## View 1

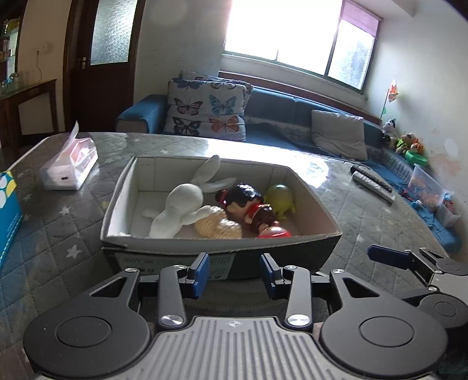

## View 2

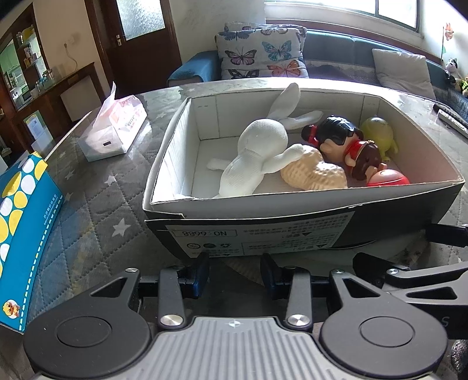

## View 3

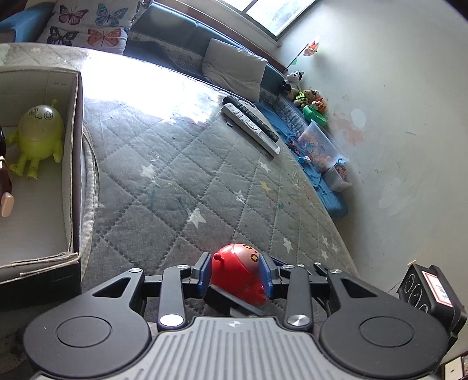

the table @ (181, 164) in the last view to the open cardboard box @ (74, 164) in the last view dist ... 16.9 centimetres
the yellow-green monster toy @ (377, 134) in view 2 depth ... 22.0 centimetres
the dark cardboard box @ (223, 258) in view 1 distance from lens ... 21.1 centimetres
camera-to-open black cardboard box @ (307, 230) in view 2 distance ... 13.6 centimetres
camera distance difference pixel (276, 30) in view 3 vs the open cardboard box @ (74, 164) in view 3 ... 208.8 centimetres
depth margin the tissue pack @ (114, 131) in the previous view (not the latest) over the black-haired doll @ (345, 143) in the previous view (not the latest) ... 7.5 centimetres
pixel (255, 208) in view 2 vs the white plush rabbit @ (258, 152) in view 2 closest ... pixel (255, 208) in view 2
